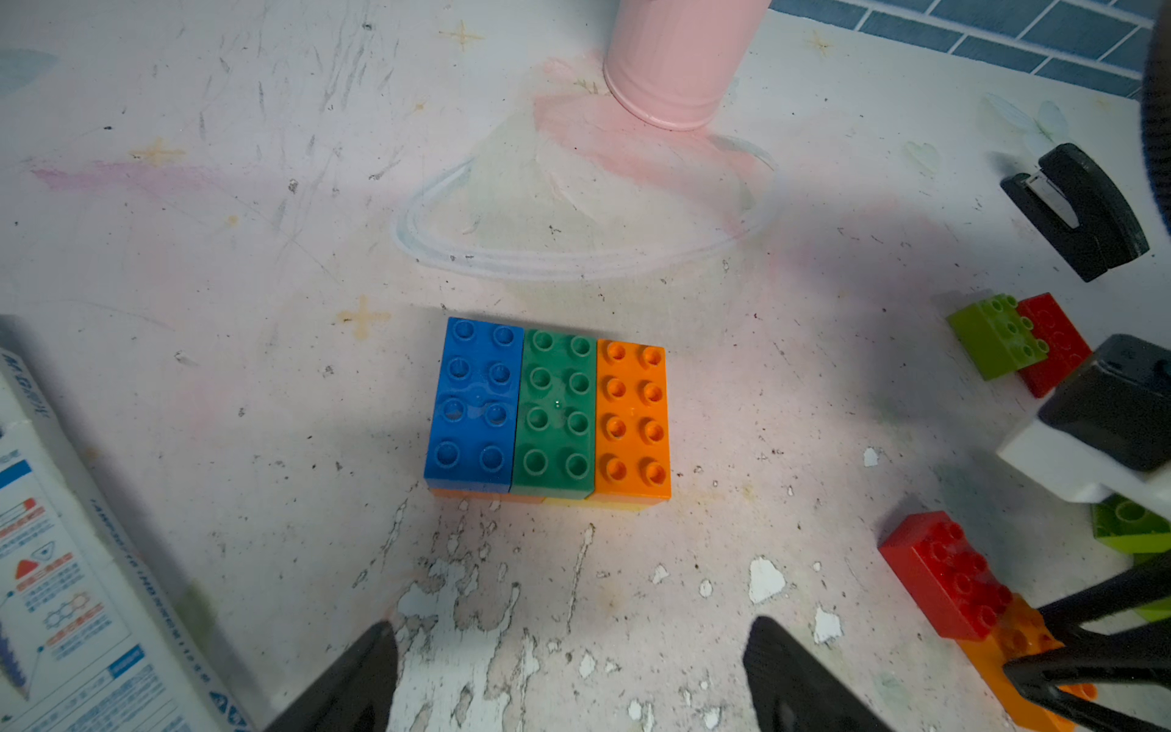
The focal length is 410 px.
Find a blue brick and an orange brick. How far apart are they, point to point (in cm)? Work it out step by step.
Blue brick: at (477, 394), depth: about 16.4 cm
Orange brick: at (632, 474), depth: about 16.4 cm
Gap in the image plane: about 6.8 cm
Depth gap = 16.4 - 16.4 = 0.0 cm
Distance = sqrt(gap in the image plane^2 + depth gap^2) = sqrt(6.8^2 + 0.0^2) = 6.8 cm
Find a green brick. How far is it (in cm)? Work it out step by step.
Location: (558, 362)
Opposite edges: (551, 497), (565, 334)
Size in pixels = sqrt((565 - 551)^2 + (497 - 334)^2) = 164 px
Actual size: about 6.5 cm
Depth = focal length * actual size / size in pixels = 410 * 6.5 / 164 = 16.2 cm
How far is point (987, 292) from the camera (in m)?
0.306
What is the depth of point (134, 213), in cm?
20.3
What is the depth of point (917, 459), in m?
0.241
